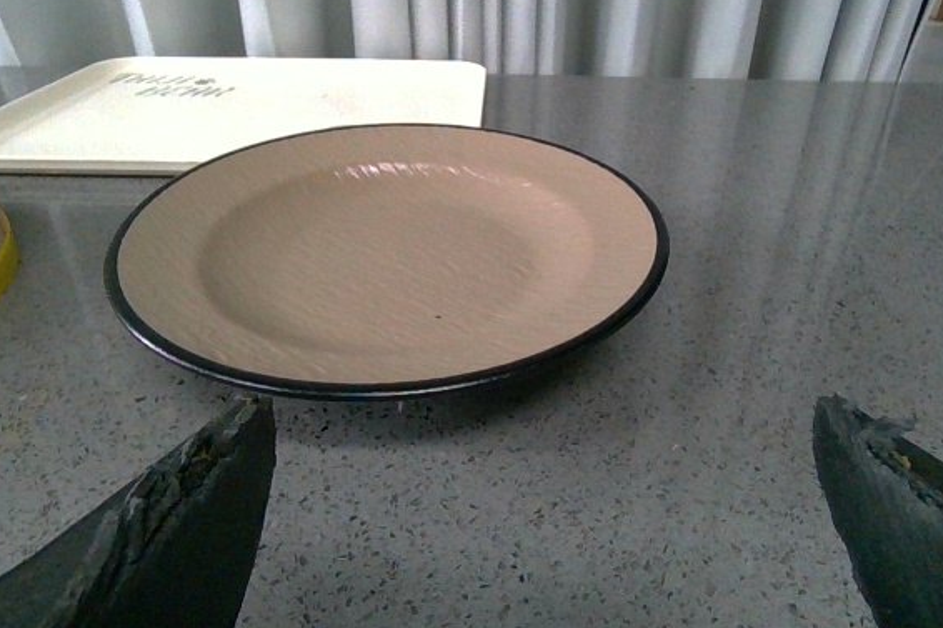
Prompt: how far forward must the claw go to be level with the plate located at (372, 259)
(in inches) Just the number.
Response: 7.8

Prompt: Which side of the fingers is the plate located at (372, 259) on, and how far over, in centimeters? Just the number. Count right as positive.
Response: -5.7

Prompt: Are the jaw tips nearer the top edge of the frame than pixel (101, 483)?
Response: yes

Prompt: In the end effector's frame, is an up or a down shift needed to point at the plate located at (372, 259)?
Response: down

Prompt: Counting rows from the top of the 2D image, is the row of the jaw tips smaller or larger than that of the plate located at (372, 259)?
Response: larger

